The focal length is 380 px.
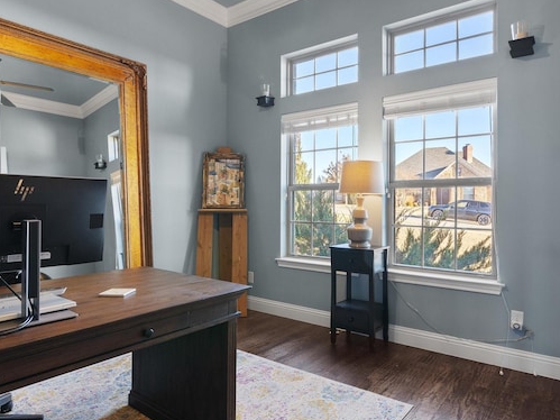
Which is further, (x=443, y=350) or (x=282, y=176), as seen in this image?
(x=282, y=176)

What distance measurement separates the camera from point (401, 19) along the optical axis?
3.10 meters

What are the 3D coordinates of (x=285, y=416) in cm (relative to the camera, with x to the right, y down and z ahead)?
(3, 113, 207)

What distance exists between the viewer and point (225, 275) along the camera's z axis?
4.25m

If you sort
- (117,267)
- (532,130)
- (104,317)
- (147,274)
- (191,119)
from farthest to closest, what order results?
(191,119), (117,267), (532,130), (147,274), (104,317)

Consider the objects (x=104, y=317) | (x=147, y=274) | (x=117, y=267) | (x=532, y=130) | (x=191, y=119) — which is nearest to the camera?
(x=104, y=317)

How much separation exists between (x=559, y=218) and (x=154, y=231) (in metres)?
3.34

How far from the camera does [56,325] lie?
4.16ft

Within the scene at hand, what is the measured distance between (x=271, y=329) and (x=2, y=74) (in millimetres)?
2894

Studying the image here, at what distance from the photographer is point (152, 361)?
6.81 ft

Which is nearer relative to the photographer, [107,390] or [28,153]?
[107,390]

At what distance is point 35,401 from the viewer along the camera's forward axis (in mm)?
2262

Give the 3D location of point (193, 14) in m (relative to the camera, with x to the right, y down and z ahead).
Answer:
(-0.90, -2.05, 4.04)

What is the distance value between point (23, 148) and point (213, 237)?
196 cm

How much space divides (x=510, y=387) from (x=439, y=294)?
782mm

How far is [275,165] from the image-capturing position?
395cm

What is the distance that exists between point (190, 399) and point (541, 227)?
2.44 metres

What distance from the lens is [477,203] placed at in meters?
2.83

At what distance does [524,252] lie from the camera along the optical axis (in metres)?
2.54

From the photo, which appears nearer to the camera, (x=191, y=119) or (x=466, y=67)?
(x=466, y=67)

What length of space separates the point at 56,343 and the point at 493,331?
107 inches

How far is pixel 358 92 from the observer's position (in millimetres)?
3346

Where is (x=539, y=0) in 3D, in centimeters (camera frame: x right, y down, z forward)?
(176, -142, 247)
